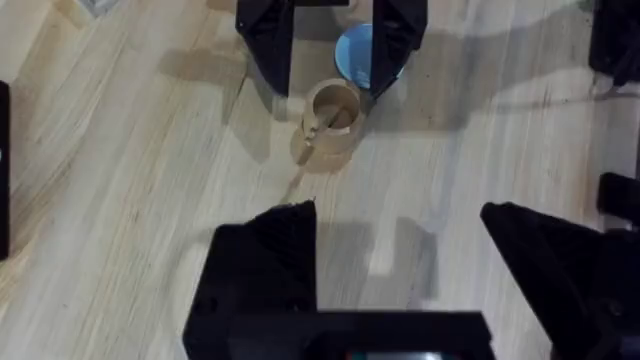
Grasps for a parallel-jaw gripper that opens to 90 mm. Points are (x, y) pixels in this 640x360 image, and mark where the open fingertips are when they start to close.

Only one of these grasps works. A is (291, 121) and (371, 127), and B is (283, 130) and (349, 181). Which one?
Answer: A

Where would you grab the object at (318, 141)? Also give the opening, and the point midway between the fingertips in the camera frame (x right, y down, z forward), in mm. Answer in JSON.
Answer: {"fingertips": [[294, 109], [369, 130]], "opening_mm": 78, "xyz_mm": [15, -64, 365]}

